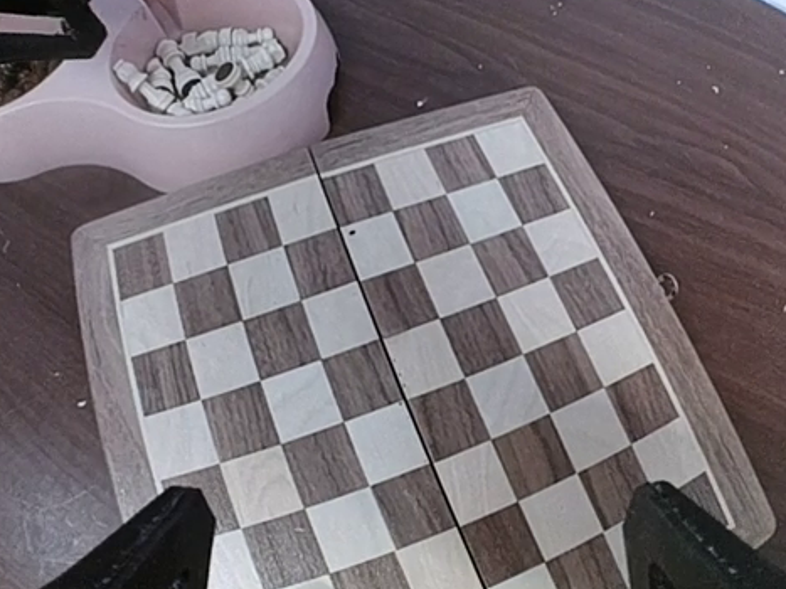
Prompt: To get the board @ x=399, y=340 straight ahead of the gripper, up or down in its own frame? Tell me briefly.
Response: It's down.

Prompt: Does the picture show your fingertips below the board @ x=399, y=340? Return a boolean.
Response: True.

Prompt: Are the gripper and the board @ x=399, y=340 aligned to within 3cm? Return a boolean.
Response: false

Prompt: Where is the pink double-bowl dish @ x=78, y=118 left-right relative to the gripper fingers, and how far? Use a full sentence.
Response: The sideways correction needed to align the end effector with the pink double-bowl dish is 19.9cm to the left.

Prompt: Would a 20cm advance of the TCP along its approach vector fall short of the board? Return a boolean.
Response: false

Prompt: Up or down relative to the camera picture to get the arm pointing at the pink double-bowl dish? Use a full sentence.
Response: Seen from the hand camera, aiming at the pink double-bowl dish calls for a shift up.

